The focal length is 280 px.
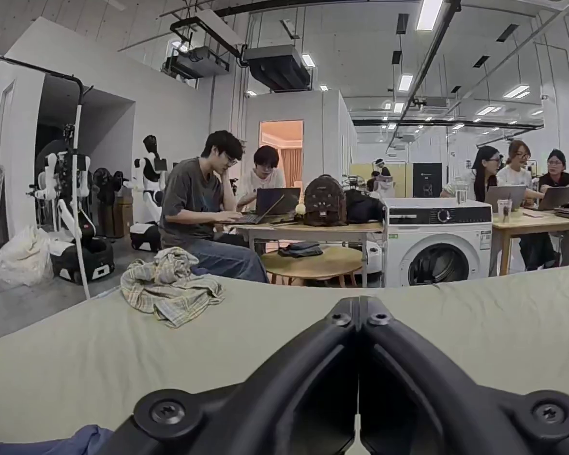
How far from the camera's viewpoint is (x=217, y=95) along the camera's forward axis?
5925 mm

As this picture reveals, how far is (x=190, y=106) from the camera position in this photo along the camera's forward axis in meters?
5.697

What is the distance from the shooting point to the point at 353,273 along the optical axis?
171.7 centimetres

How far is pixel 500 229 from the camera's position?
1.178m

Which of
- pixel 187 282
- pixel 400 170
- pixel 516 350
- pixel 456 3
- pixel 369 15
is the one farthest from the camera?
pixel 400 170

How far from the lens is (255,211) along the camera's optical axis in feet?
6.419

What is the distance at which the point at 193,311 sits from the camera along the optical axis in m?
0.838

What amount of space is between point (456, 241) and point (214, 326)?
120.4cm

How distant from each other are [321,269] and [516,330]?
4.063 ft

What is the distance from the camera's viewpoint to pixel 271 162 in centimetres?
224.1

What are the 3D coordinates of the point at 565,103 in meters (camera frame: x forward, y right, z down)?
(3.322, 6.047, -2.530)

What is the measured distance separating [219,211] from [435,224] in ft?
4.324

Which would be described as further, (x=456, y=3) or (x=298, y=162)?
(x=298, y=162)

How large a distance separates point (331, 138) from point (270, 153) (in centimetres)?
419.0

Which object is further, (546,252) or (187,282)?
(546,252)

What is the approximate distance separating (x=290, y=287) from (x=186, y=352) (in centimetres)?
54.8

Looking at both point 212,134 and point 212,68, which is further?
point 212,68

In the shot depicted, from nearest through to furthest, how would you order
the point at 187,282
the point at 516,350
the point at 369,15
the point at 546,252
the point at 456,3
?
1. the point at 516,350
2. the point at 187,282
3. the point at 546,252
4. the point at 456,3
5. the point at 369,15

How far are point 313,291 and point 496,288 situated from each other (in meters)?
0.715

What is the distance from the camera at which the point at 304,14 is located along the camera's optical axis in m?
5.227

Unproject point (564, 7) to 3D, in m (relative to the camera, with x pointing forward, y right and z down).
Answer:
(1.293, 3.308, -2.638)

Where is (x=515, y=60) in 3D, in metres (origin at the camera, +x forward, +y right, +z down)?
(4.397, 5.836, -4.243)

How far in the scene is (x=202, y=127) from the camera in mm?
6041
